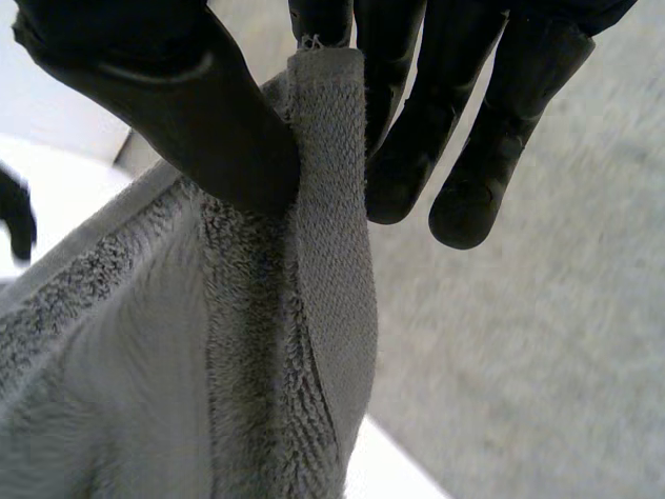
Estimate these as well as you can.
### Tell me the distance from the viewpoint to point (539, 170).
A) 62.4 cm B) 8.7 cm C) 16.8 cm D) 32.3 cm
A

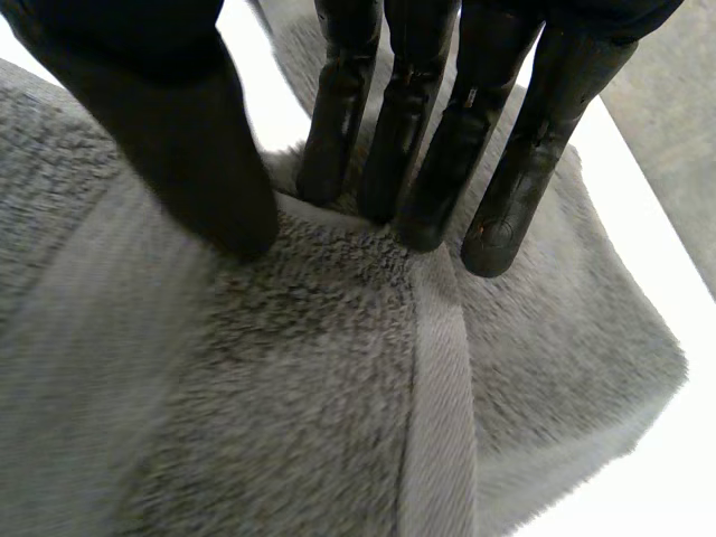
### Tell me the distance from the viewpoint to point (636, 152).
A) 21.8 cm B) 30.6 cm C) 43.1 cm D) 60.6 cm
D

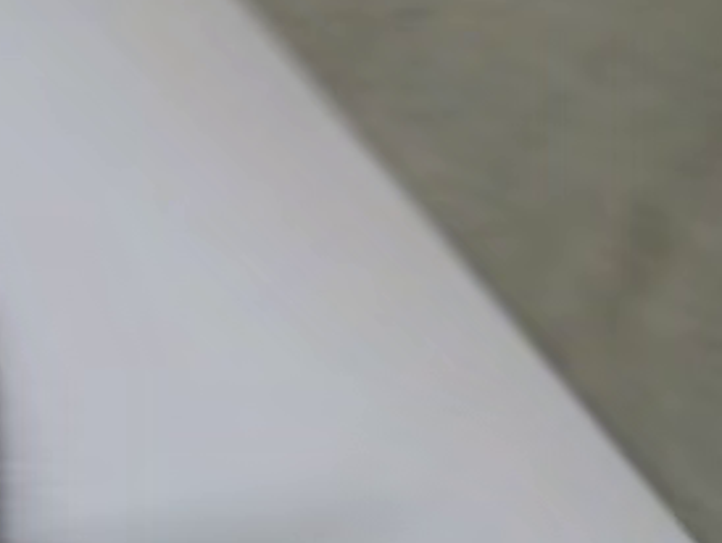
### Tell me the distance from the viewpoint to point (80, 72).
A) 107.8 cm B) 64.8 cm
B

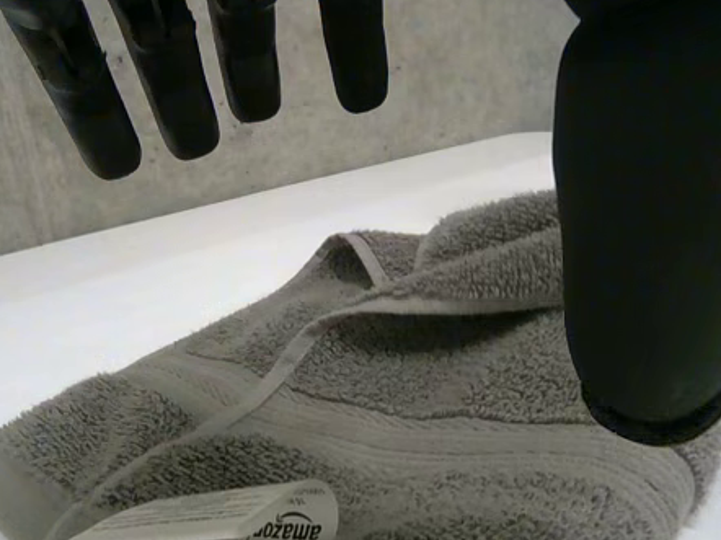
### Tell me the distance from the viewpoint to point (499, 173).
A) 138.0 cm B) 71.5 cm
B

